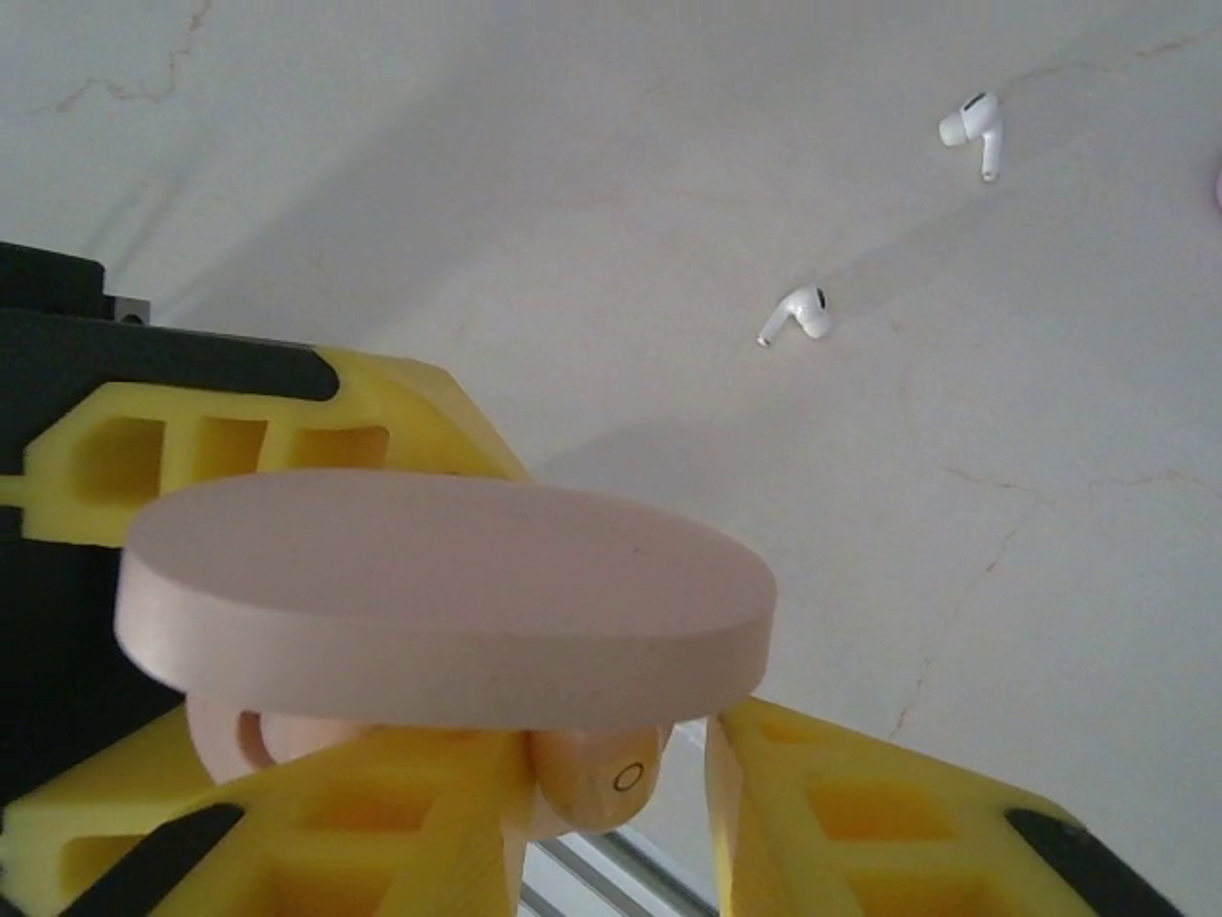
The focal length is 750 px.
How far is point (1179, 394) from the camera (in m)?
0.293
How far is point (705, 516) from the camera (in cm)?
33.6
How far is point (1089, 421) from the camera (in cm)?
30.0
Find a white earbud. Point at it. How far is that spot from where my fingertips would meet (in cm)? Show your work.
Where the fingertips would meet: at (618, 727), depth ≈ 9.4 cm
White earbud: at (978, 119), depth ≈ 29.2 cm
Forward = object depth - fingertip depth = 29.2 - 9.4 = 19.8 cm
Right of the fingertips ≈ 14.5 cm
Down from the fingertips ≈ -16.7 cm
Total distance = √(forward² + right² + down²) = √(19.8² + 14.5² + (-16.7)²) = 29.7 cm
